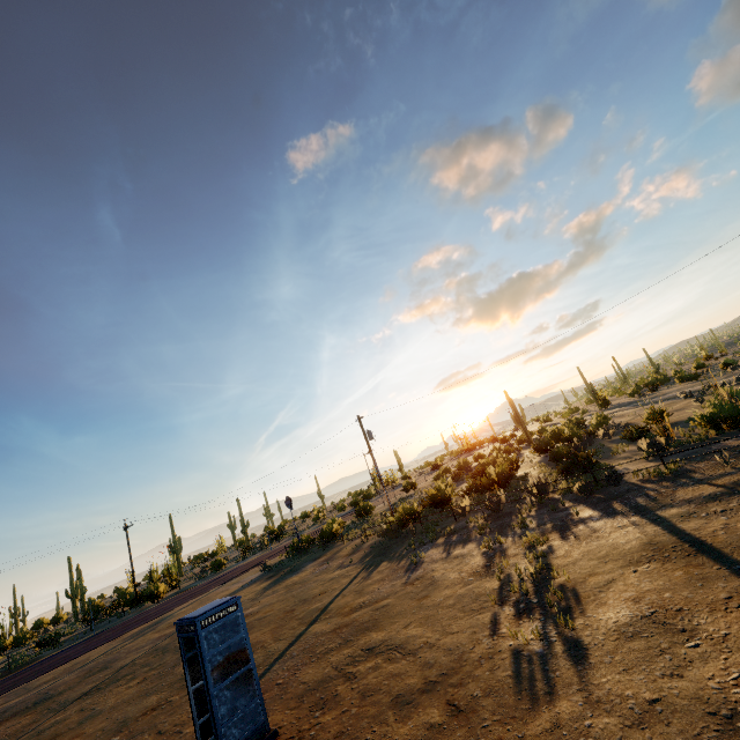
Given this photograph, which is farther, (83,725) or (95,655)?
(95,655)

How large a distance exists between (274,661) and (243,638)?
463 cm

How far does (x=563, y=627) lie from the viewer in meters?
7.39

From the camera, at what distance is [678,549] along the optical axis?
8773mm

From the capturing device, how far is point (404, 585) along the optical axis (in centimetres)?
1380

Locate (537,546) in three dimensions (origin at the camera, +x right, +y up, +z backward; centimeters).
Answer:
(571, -602, -1264)

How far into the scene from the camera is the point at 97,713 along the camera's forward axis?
12617mm

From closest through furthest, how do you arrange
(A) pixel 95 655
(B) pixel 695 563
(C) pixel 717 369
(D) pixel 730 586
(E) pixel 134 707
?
1. (D) pixel 730 586
2. (B) pixel 695 563
3. (E) pixel 134 707
4. (A) pixel 95 655
5. (C) pixel 717 369

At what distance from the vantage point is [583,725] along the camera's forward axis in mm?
5012

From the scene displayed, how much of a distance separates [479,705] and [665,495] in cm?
1070

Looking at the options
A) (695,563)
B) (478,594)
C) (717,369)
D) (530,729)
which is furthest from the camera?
(717,369)

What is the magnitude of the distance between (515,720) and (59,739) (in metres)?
15.0

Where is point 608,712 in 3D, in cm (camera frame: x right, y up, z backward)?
(327, -469, -507)

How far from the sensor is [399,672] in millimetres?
8055

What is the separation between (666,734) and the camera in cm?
445

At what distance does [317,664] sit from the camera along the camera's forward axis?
394 inches

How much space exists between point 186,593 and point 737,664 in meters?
38.4

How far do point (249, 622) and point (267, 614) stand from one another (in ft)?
2.66

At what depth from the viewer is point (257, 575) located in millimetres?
28469

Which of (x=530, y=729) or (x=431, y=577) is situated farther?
(x=431, y=577)

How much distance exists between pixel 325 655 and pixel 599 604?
23.9 feet

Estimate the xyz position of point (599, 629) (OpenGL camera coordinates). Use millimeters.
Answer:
(4294, -4856, -6922)
